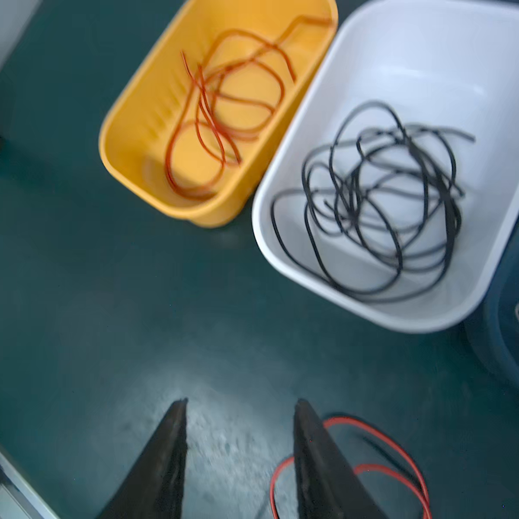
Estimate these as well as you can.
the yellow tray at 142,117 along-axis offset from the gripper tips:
29.2 centimeters.
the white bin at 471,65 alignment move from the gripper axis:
Right: 20.6 centimeters, then up: 10.8 centimeters.
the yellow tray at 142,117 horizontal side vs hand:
Left.
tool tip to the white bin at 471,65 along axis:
23.3 centimeters.
